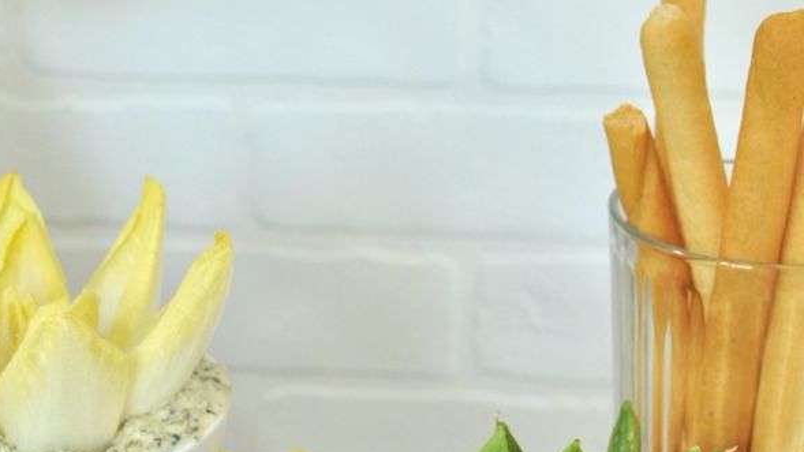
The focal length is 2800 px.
By my estimate, the breadstick located at [687, 131] is 0.75 m from the camera.
